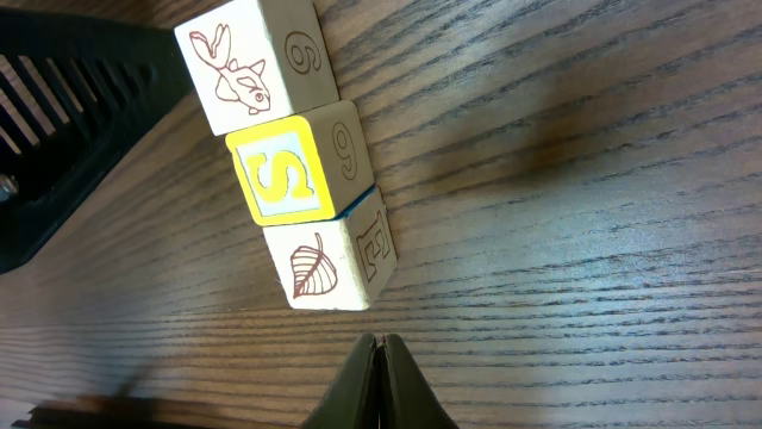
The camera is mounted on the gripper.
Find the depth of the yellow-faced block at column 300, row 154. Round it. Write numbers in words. Four inches
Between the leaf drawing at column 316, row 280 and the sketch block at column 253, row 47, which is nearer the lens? The sketch block
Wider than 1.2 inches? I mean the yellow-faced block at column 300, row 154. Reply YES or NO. YES
